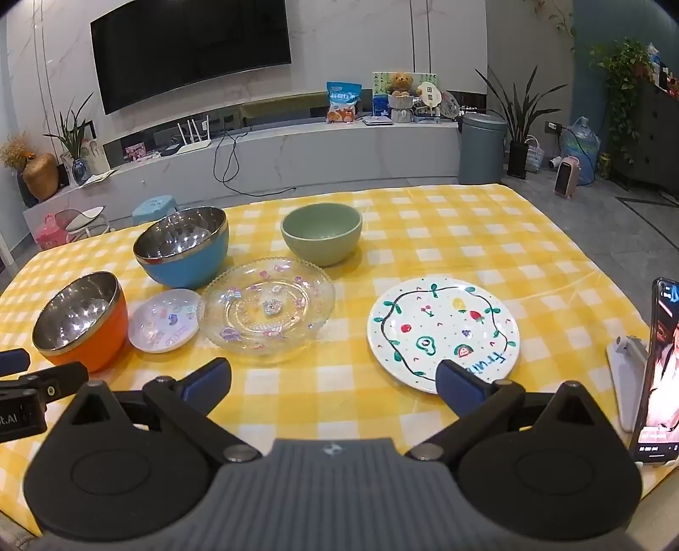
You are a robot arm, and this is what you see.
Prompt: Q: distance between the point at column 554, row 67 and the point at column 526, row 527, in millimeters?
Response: ~2432 millimeters

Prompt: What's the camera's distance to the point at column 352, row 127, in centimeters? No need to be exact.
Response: About 151 centimeters.

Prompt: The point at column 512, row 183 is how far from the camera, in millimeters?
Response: About 1575 millimeters.

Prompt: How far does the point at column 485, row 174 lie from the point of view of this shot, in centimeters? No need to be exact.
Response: Looks like 145 centimeters.

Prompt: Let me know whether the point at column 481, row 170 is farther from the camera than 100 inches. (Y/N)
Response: N

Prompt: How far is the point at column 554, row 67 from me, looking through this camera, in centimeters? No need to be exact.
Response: About 134 centimeters.

